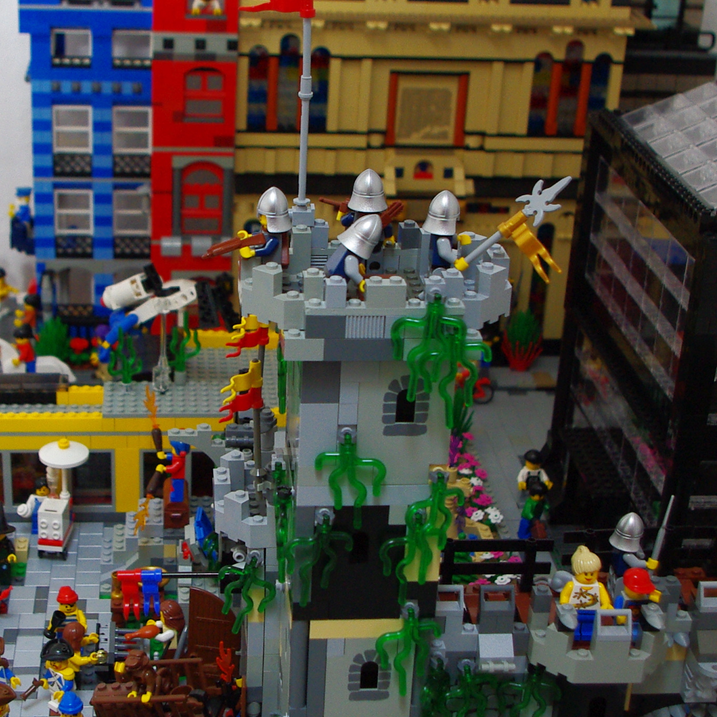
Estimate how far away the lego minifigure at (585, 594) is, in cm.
70.0
